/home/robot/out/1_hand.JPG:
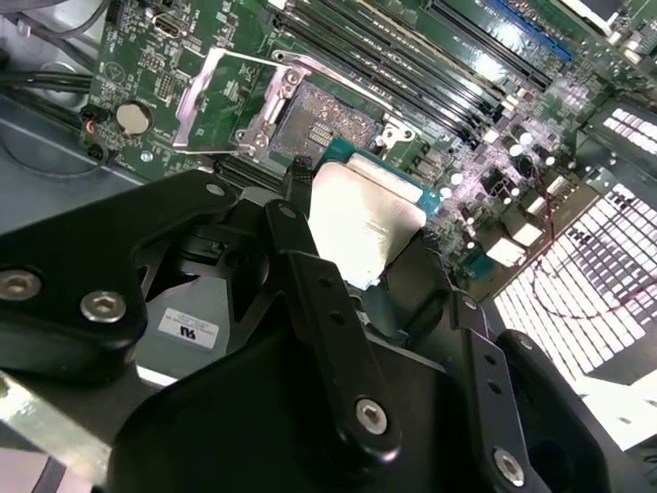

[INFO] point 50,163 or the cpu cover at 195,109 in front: the cpu cover at 195,109
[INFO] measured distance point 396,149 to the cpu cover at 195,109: 13 cm
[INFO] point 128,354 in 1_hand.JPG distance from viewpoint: 6 cm
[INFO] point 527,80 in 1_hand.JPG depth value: 24 cm
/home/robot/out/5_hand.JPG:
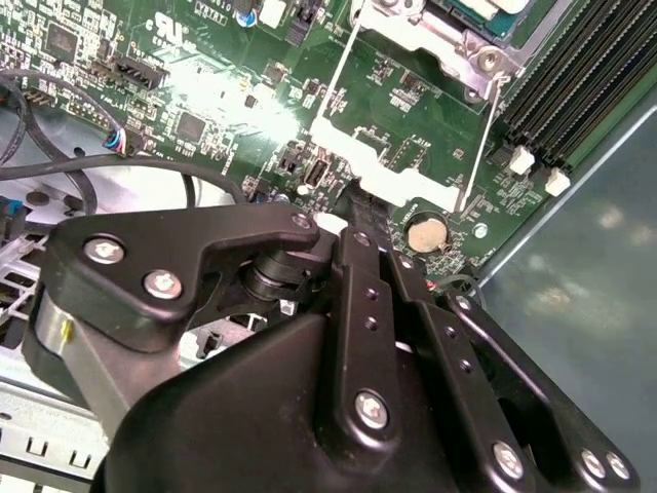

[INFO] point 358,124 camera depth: 18 cm
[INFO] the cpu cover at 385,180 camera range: 14 cm
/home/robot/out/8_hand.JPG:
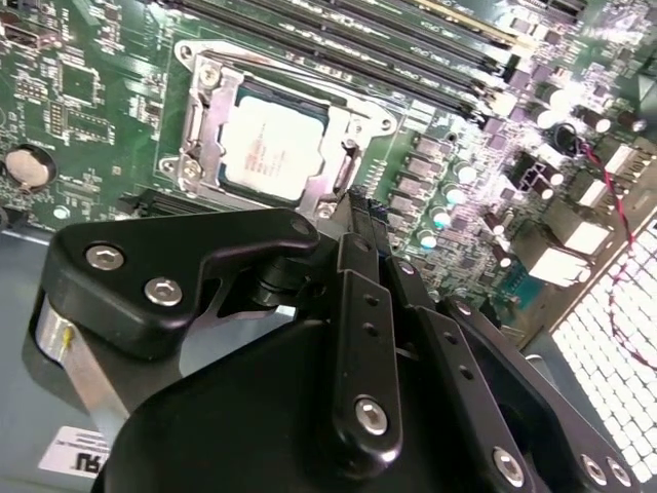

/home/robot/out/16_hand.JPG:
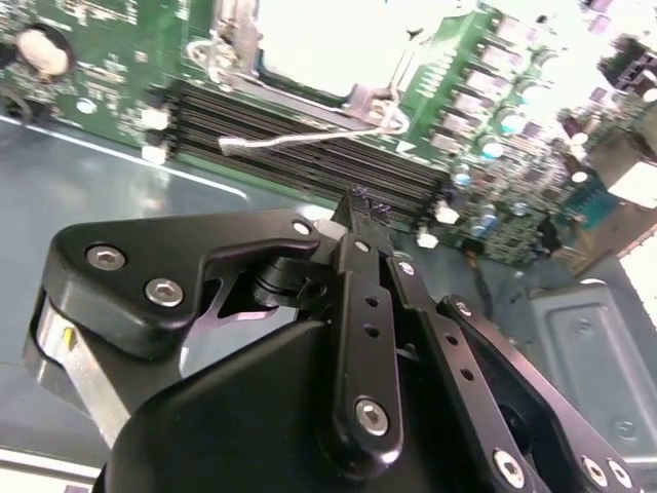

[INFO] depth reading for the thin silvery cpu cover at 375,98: 18 cm
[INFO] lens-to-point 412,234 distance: 24 cm
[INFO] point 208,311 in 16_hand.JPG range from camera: 9 cm
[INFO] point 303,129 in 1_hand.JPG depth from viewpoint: 26 cm
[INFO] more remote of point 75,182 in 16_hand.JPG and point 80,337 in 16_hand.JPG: point 75,182 in 16_hand.JPG
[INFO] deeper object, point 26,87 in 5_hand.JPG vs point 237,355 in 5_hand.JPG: point 26,87 in 5_hand.JPG
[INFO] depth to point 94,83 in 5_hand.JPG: 17 cm
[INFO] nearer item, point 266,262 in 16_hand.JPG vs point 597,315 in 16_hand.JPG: point 266,262 in 16_hand.JPG
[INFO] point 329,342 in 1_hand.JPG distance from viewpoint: 7 cm
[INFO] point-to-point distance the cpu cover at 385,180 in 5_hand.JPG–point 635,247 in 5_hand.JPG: 9 cm
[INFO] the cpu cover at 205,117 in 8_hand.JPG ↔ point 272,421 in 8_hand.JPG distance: 16 cm
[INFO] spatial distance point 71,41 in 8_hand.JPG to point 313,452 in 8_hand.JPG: 20 cm
